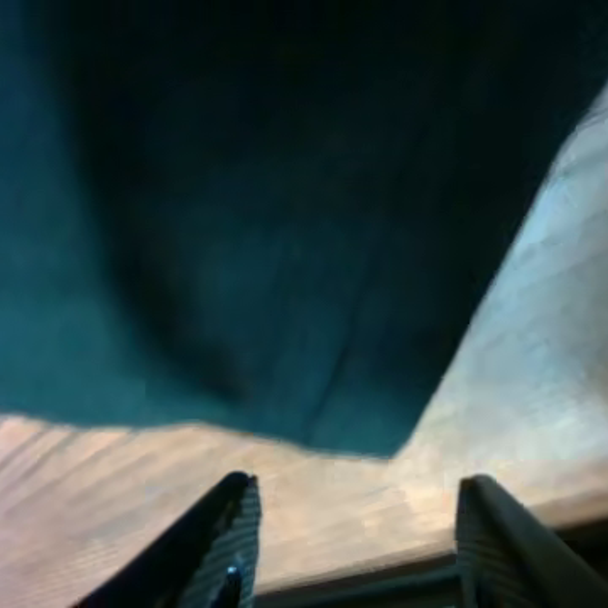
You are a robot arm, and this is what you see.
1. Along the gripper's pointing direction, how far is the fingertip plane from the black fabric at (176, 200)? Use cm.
0.8
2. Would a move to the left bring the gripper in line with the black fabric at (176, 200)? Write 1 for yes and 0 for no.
1
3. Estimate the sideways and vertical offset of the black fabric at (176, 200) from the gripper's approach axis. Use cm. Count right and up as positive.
-2.7, 5.1
